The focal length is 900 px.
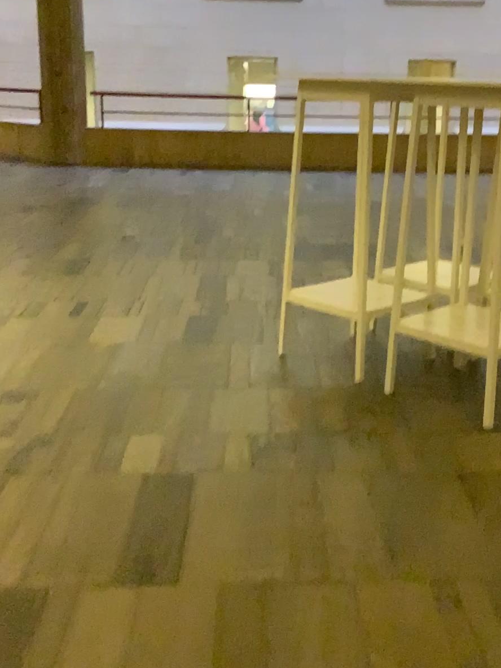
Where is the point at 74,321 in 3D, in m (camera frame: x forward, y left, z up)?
(4.19, 0.81, 0.06)

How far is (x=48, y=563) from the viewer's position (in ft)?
7.37

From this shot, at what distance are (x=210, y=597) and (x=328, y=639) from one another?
0.30 metres

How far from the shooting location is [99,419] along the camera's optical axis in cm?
311

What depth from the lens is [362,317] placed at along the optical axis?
3.71m

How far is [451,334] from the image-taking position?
3469 millimetres

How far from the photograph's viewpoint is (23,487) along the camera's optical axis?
8.64 ft

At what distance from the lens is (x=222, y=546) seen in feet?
7.57

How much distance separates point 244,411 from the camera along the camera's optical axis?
3.18m

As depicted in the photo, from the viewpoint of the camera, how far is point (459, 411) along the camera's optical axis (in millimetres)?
3207

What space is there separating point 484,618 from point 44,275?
3.57 m

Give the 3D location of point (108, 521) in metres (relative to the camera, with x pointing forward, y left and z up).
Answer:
(2.44, 0.37, -0.49)

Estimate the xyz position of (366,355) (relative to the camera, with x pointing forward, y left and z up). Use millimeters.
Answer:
(3780, -491, -93)

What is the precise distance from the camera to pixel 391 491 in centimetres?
259
